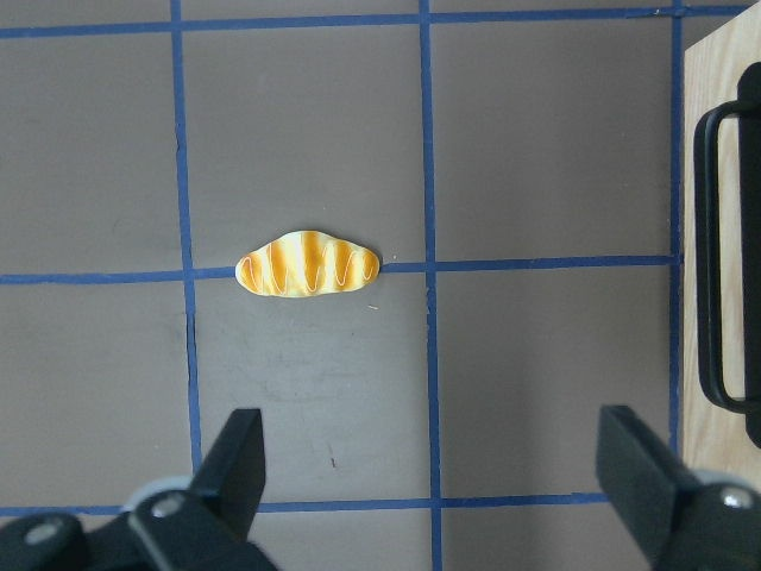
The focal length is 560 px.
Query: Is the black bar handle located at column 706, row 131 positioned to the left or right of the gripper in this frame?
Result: right
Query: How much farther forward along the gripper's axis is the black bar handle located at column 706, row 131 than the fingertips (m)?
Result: about 0.16 m
